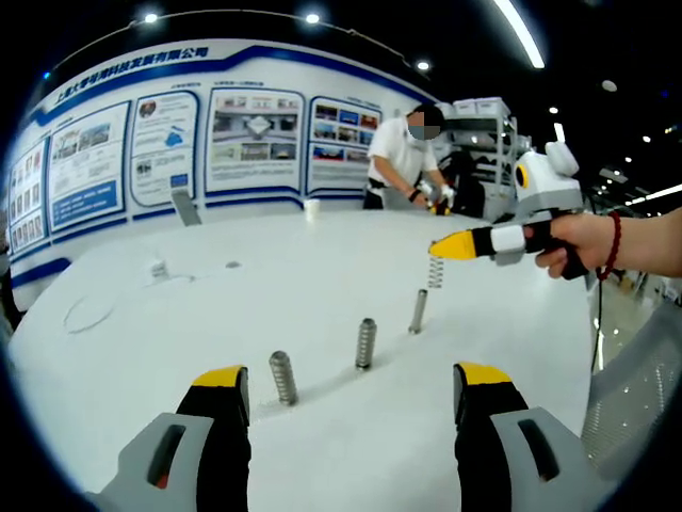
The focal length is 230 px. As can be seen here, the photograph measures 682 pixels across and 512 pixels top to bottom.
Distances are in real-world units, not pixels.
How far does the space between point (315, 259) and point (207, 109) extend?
2025 millimetres

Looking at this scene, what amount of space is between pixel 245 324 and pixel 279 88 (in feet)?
7.726

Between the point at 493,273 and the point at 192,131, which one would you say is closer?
the point at 493,273

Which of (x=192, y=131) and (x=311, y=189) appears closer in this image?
(x=192, y=131)

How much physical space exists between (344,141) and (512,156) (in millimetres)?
2271

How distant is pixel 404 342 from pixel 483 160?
2375 mm

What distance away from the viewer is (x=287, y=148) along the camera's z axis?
6.537 ft

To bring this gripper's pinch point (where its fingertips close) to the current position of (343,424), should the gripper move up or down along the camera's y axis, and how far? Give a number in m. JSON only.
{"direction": "down", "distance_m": 0.072}

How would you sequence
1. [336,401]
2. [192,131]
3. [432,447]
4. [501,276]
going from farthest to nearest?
[192,131] → [501,276] → [336,401] → [432,447]

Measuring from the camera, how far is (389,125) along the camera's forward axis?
125.1 centimetres

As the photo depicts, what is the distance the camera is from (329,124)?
2.132 metres

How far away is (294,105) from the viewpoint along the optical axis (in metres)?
1.842

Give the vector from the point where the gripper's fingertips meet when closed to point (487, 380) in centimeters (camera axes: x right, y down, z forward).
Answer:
(6.1, -0.4, -3.7)

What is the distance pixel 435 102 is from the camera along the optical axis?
111.98 inches

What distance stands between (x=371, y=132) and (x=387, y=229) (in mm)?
2177

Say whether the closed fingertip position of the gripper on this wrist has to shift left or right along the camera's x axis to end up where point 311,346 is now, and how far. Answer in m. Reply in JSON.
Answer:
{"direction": "left", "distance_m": 0.043}

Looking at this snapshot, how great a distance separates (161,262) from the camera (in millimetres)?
332

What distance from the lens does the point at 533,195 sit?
6.36 inches

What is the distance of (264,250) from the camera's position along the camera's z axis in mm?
548

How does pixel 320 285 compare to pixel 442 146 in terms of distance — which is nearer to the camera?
pixel 320 285

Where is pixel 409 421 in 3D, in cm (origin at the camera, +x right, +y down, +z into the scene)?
(5.2, 13.3, 14.9)

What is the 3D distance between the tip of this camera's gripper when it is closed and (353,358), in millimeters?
118

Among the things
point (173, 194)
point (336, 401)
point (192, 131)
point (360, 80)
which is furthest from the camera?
point (360, 80)

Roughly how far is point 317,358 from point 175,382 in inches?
6.20

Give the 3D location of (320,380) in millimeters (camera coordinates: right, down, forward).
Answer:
(-26, 113, 194)

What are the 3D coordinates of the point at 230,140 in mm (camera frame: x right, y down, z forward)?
(-1065, -1112, 1654)

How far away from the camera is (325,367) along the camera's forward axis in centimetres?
21.0
